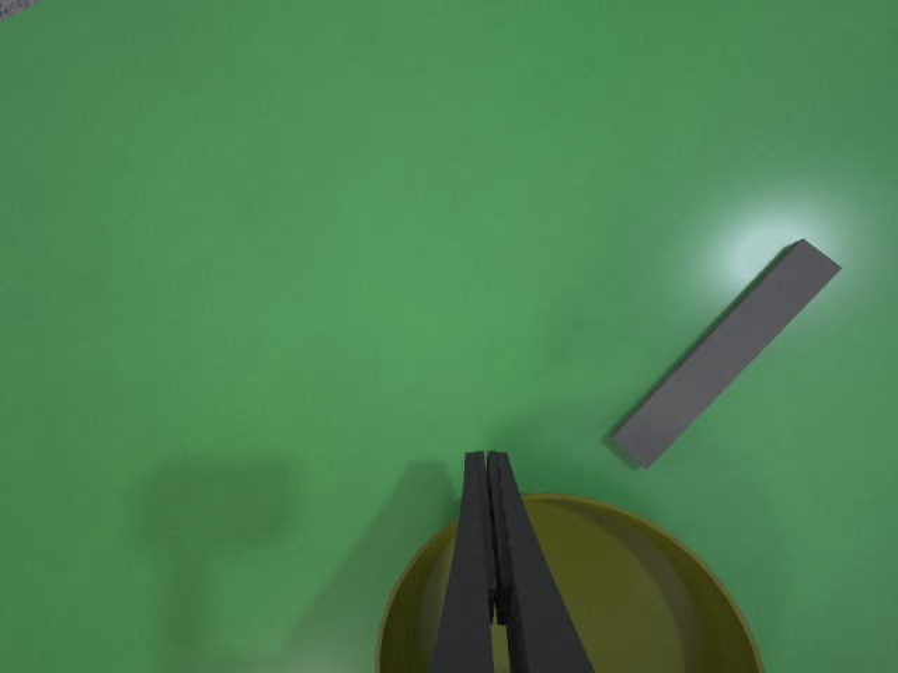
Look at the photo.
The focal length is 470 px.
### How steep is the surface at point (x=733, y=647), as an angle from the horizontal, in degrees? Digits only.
74

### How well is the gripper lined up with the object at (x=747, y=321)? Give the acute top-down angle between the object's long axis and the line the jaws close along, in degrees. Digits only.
47

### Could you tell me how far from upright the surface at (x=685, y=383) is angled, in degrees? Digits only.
90

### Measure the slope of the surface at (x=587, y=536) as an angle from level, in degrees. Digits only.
0

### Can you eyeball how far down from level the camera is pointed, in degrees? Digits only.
80

